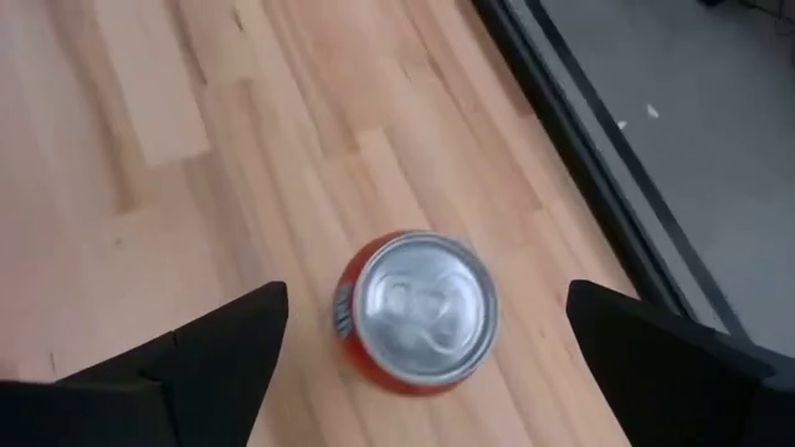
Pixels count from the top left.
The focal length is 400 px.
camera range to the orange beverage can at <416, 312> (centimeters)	14.2
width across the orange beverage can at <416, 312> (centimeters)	6.0
